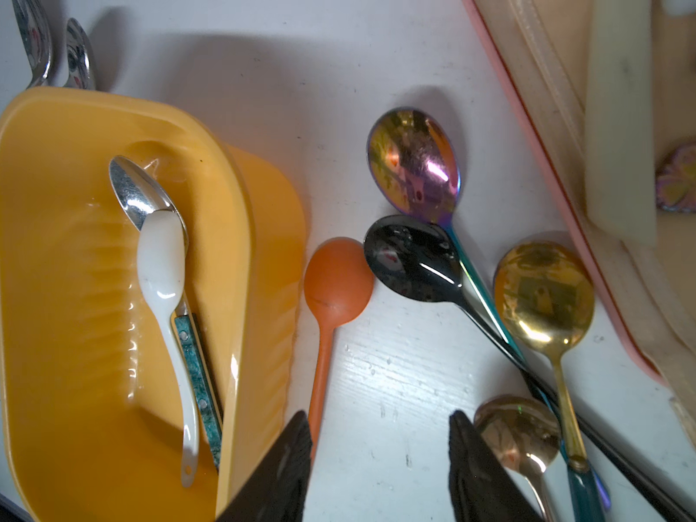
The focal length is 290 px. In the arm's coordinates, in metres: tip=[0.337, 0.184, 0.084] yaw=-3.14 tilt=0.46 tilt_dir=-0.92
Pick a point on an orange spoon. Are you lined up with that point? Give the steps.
Orange spoon: pixel (339, 282)
Spot straight below the gripper: (411, 342)
Gap right in the picture ≈ -0.038 m
Gap up in the picture ≈ 0.032 m
Picture right, in the arm's axes = (cos(yaw), sin(yaw)) = (cos(-3.14), sin(-3.14)) = (-1.000, -0.002)
Picture up, in the arm's axes = (-sin(yaw), cos(yaw)) = (0.002, -1.000)
Move = gap right * picture right + gap up * picture up = -0.038 * (-1.000, -0.002) + 0.032 * (0.002, -1.000) = (0.038, -0.032) m
New position = tip + move = (0.337, 0.184) + (0.038, -0.032) = (0.375, 0.152) m
Distance to move = sqrt(0.038^2 + (-0.032)^2) = 0.050 m
Lined up (within 0.02 m)? 0.050 >= 0.02, so no
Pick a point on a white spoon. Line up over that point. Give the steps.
White spoon: pixel (159, 262)
Spot straight below the gripper: (411, 342)
Gap right in the picture ≈ -0.155 m
Gap up in the picture ≈ 0.038 m
Picture right, in the arm's axes = (cos(yaw), sin(yaw)) = (cos(-3.14), sin(-3.14)) = (-1.000, -0.002)
Picture up, in the arm's axes = (-sin(yaw), cos(yaw)) = (0.002, -1.000)
Move = gap right * picture right + gap up * picture up = -0.155 * (-1.000, -0.002) + 0.038 * (0.002, -1.000) = (0.155, -0.038) m
New position = tip + move = (0.337, 0.184) + (0.155, -0.038) = (0.492, 0.146) m
Distance to move = sqrt(0.155^2 + (-0.038)^2) = 0.160 m
Already lined up (within 0.02 m)? 0.160 >= 0.02, so no
